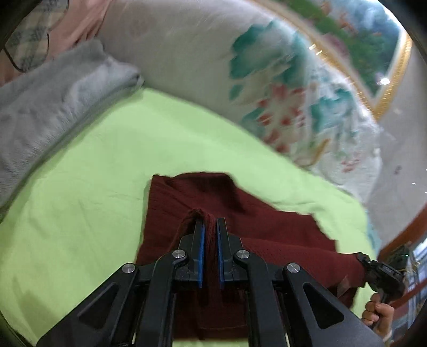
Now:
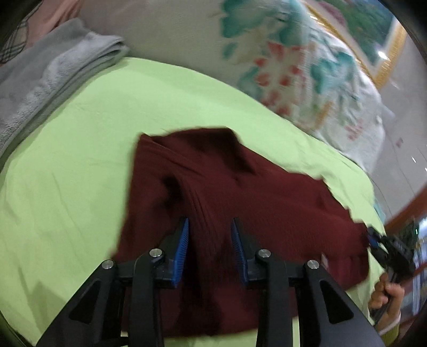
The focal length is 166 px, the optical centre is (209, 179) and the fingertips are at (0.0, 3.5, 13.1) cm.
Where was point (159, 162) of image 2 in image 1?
[168, 201]
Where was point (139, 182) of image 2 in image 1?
[152, 216]
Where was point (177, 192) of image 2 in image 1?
[183, 226]
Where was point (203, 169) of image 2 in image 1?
[204, 209]
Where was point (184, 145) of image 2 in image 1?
[189, 186]
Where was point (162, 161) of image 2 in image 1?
[171, 200]
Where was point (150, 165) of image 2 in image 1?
[161, 202]
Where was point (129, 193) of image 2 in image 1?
[144, 223]
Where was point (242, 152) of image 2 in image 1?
[236, 195]
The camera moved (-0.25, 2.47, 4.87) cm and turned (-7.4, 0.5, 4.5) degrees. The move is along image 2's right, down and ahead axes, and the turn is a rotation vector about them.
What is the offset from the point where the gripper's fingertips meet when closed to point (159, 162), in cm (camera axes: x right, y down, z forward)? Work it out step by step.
Same point in image 1: (168, 201)
Lens distortion: small
Without the rotation = (168, 201) rotated by (7.4, -0.5, -4.5) degrees = (168, 183)
Shift in y = 183 - 162 = 21 px
Pixels from centre = 183 - 179 = 4 px
Depth = (focal length · move down - pixels from centre · move ahead) / shift = (166 · 2.47 - 4 · 4.87) / 21 = (410.02 - 19.48) / 21 = 390.54 / 21 = 18.6 cm
Right of the camera ≈ -5.8 cm
Down from the camera ≈ -1.9 cm
From the fingertips = (right, down, depth) - fingertips = (-5.8, -1.9, 18.6) - (0.0, 3.5, 13.1) = (-5.8, -5.4, 5.5) cm
Between the fingers? no
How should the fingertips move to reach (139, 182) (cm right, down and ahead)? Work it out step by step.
Same point in image 1: (152, 216)
Lens distortion: too large to triangulate
Depth by eye ≈ 16.2 cm
Right of the camera ≈ -7.4 cm
Down from the camera ≈ 0.3 cm
From the fingertips = (right, down, depth) - fingertips = (-7.4, 0.3, 16.2) - (0.0, 3.5, 13.1) = (-7.4, -3.2, 3.1) cm
Between the fingers? no
